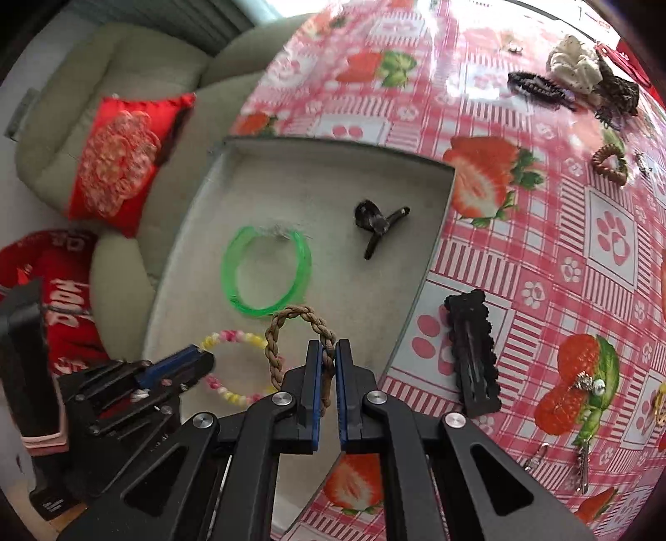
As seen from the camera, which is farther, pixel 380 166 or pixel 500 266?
pixel 380 166

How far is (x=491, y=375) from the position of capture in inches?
5.04

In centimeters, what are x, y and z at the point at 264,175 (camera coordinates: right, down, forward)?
(-5.6, -9.9, 21.5)

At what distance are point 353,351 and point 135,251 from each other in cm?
59.1

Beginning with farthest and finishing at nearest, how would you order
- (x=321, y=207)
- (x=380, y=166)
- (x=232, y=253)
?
1. (x=232, y=253)
2. (x=321, y=207)
3. (x=380, y=166)

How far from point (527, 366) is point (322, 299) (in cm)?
15.1

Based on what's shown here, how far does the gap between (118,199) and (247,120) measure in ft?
1.65

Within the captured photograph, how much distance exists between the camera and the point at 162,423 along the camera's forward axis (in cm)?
10.3

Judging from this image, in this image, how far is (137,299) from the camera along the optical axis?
0.42m

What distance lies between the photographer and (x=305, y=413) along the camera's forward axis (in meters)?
0.07

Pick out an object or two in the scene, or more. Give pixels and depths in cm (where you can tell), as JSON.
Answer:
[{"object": "tray", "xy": [196, 195], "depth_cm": 21.3}, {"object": "tabletop", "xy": [541, 233], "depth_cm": 13.0}, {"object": "braided bracelet", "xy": [300, 333]}, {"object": "brown hair tie", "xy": [610, 162]}, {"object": "green bangle", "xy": [267, 270]}, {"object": "black barrette", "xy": [473, 353], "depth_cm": 13.5}]

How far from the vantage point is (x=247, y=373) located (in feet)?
0.63

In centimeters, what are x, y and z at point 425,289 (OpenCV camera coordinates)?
(6.4, 0.4, 15.8)

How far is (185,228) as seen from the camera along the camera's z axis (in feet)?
0.70

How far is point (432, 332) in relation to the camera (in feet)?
0.50

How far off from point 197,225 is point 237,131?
123 millimetres

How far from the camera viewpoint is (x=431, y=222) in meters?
0.16

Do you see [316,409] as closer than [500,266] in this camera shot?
Yes
